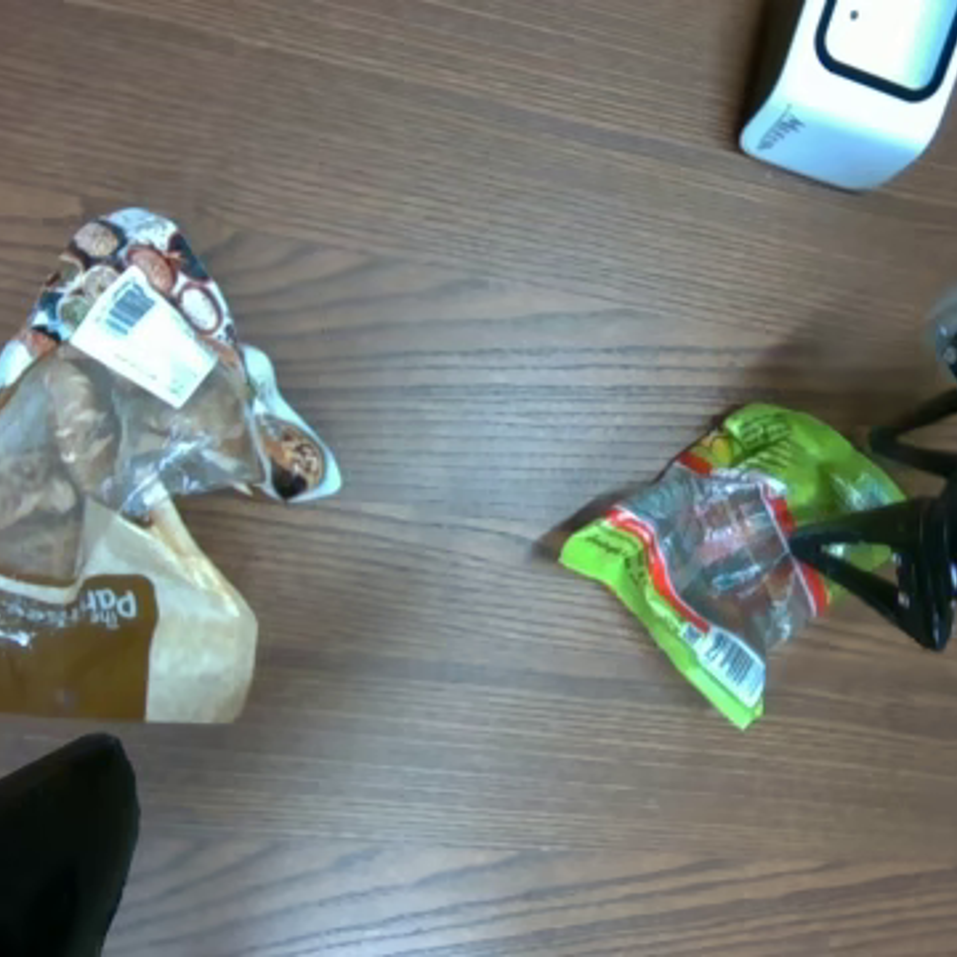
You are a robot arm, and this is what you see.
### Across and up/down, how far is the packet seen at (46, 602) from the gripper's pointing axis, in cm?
To line the gripper up with the packet seen at (46, 602) in its own frame, it should move 21.5 cm to the left and 12.4 cm down.

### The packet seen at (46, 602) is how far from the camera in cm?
The depth at the packet seen at (46, 602) is 34.6 cm.

